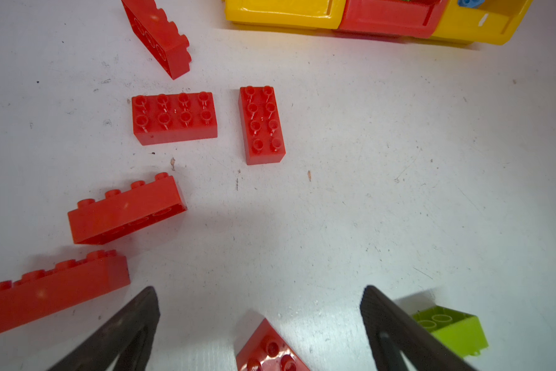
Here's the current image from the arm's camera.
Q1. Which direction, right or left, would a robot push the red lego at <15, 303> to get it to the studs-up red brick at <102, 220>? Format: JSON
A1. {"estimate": "right"}

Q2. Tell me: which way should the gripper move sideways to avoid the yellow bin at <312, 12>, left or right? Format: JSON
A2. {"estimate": "left"}

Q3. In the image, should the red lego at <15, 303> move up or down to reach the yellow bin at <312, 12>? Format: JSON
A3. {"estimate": "up"}

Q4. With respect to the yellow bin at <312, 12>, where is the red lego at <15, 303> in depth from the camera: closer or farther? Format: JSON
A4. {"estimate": "closer"}

